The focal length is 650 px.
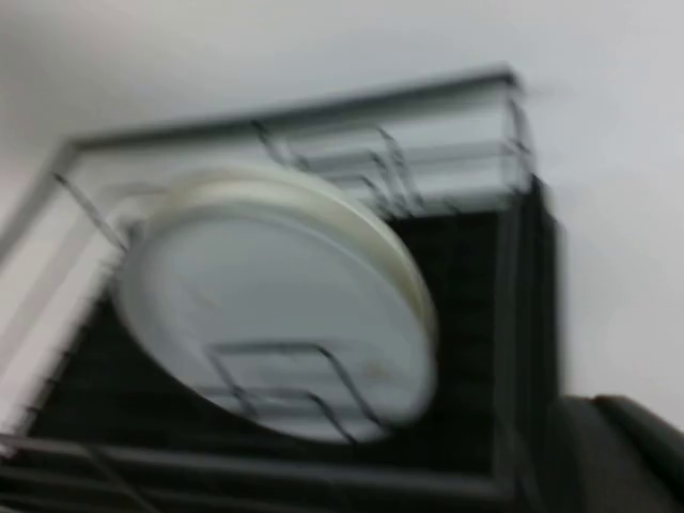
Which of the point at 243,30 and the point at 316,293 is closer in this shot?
the point at 316,293

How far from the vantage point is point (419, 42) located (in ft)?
1.49

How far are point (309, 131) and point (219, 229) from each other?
0.709 ft

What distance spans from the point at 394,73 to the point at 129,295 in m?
0.25

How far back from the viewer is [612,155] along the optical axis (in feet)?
1.62

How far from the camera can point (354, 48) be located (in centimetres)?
46.8

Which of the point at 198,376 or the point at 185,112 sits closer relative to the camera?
the point at 198,376

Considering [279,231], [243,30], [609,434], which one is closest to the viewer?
[609,434]

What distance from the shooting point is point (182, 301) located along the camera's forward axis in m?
0.38

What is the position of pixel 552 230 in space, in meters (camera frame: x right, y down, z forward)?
(0.155, -0.029, 0.475)

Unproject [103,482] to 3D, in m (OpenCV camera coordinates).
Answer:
(-0.138, 0.124, 0.381)

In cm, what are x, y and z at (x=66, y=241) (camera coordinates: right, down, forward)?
(-28.0, -3.0, 67.0)

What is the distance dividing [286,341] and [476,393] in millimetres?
128

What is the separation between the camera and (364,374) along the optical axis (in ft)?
1.24

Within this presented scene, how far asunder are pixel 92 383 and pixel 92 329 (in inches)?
2.40

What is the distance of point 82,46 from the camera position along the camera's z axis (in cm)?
53.5

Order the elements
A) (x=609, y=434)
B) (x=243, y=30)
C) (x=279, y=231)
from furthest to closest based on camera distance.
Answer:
(x=243, y=30), (x=279, y=231), (x=609, y=434)

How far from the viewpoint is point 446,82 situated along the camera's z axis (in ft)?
1.54

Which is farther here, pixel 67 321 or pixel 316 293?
pixel 67 321

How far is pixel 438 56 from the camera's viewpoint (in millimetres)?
458

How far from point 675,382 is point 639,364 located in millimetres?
22

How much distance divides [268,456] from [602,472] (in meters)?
0.36

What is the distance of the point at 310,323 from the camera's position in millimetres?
367
